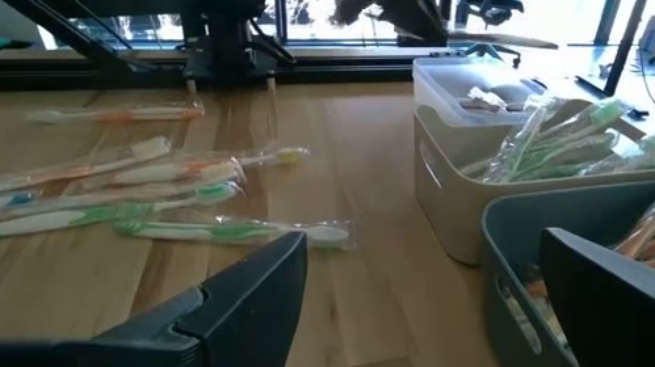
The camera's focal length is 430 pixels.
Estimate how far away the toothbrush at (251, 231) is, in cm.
33.8
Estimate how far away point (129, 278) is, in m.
0.295
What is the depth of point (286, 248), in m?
0.091
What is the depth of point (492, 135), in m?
0.411
